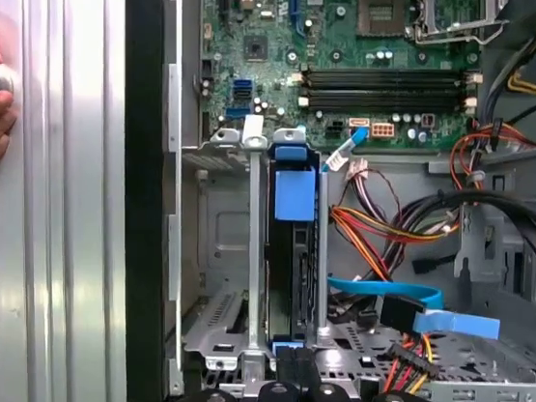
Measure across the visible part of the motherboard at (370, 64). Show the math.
Physical size ≈ 24.1 cm
Edges: (202, 64), (478, 64)
Size in the image = 478 - 202 = 276 px
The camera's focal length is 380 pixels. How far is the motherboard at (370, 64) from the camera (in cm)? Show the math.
Distance = focal length * physical size / size in the image = 380 * 24.1 / 276 = 33.2 cm
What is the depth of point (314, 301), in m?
0.215
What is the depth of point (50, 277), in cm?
37.3
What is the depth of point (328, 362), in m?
0.221
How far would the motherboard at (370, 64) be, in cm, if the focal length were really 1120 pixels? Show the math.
Distance = focal length * physical size / size in the image = 1120 * 24.1 / 276 = 97.8 cm
